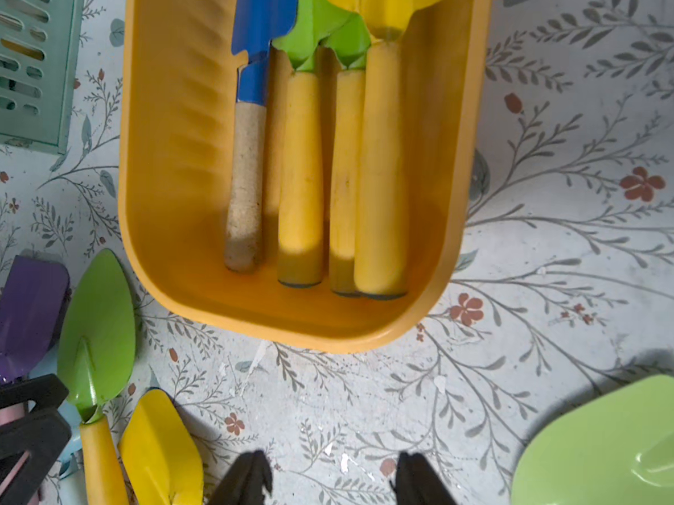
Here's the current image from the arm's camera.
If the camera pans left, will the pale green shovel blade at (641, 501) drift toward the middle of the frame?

no

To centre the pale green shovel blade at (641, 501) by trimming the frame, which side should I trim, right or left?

left

